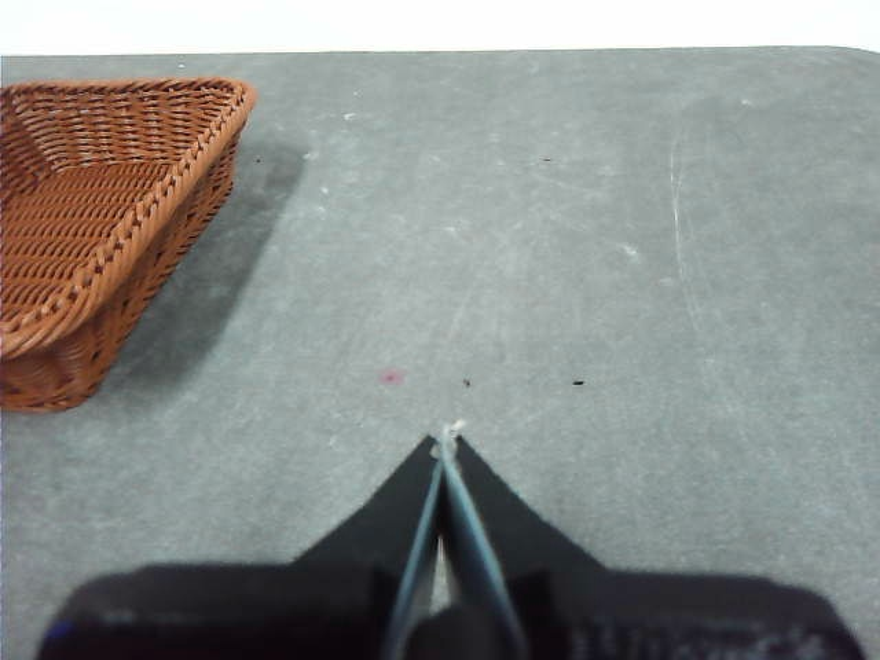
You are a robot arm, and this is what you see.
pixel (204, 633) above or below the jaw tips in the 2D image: below
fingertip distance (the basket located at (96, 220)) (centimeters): 36.2
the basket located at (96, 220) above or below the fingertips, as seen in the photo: above
